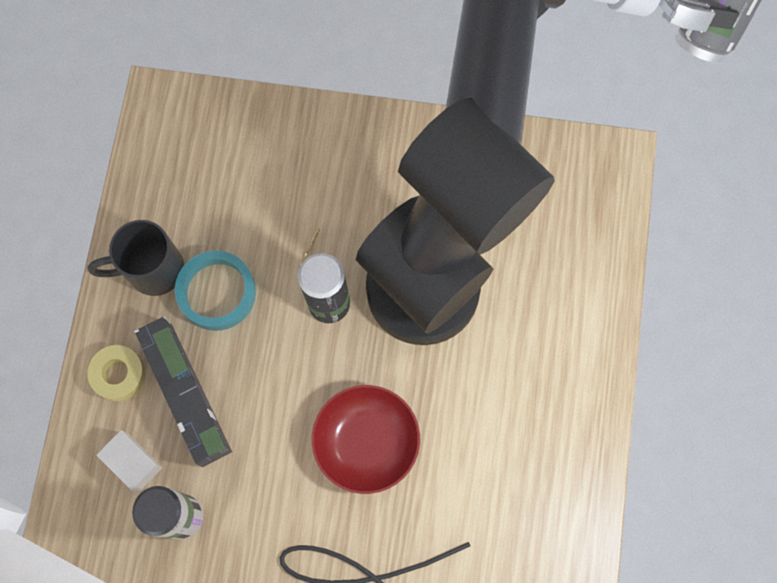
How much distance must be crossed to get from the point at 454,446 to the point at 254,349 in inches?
10.79

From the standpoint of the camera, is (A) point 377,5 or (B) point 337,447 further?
(A) point 377,5

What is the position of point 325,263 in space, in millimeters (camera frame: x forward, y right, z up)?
(1178, -71, 32)

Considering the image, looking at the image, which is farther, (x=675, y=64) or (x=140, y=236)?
(x=675, y=64)

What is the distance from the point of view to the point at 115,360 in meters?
1.282

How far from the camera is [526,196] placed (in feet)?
3.298

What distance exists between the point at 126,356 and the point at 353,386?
0.923ft

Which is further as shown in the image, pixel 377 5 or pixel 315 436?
pixel 377 5

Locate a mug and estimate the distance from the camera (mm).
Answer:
(142,257), 1320 mm

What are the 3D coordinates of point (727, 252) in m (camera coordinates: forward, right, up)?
(2.299, 0.751, 0.087)

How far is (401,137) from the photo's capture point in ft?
4.464

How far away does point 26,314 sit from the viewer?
2.292 meters

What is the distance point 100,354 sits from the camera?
50.10 inches

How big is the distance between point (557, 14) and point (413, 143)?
157.3 cm

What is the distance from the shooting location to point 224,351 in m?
1.290

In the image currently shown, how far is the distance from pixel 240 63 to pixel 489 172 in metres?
1.568

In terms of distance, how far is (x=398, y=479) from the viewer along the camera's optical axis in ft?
3.978

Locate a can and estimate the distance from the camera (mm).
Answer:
(167,513), 1108 mm

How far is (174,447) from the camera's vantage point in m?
1.260
